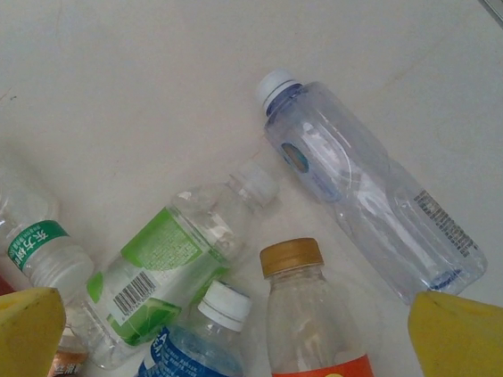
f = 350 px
Treating the picture as a map oriented with north at the top, which is further south: the blue-labelled bottle at pixel (408, 237) or the orange-labelled bottle at pixel (317, 353)?
The orange-labelled bottle.
To put the blue-labelled bottle at pixel (408, 237) at the image centre by sliding the object itself, should it move right or left?
Left.
To move the view from the orange-labelled bottle at pixel (317, 353) over to the blue-labelled bottle at pixel (408, 237), should the frame pan left or right?
Right.
Which of the blue-labelled bottle at pixel (408, 237) or the white cap at pixel (279, 79) has the larger y coordinate if y increases downward in the image?
The blue-labelled bottle.
